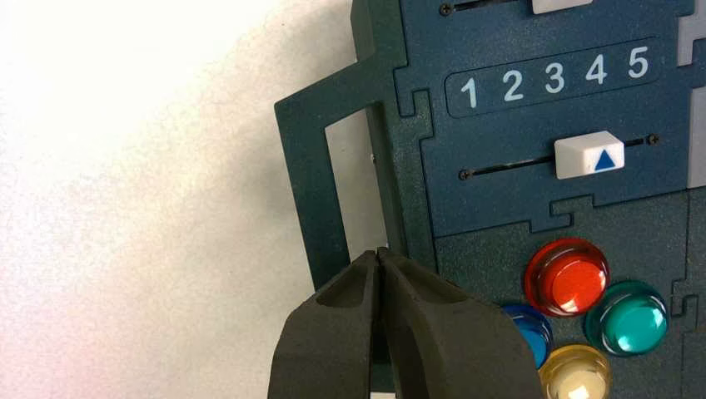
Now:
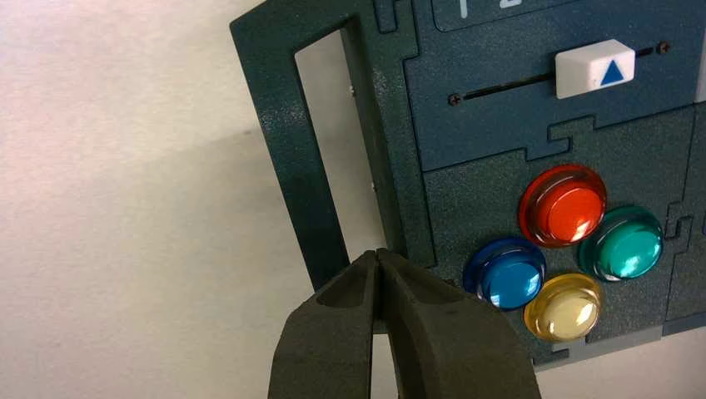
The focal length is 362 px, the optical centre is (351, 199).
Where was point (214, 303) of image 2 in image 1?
out of view
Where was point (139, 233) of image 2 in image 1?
out of view
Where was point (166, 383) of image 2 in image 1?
out of view
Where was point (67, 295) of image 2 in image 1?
out of view
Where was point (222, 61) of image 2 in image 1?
[225, 378]
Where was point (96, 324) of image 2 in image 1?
out of view
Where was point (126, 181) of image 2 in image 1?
out of view
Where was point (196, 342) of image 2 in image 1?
out of view
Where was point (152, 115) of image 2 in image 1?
out of view
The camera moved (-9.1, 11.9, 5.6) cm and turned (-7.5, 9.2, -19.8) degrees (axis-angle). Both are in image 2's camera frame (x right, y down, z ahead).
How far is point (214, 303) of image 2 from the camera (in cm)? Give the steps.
Match in image 1: out of view, so can't triangulate
Depth ≈ 23.1 cm
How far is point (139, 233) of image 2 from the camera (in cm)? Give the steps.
Match in image 1: out of view, so can't triangulate
Depth ≈ 21.0 cm
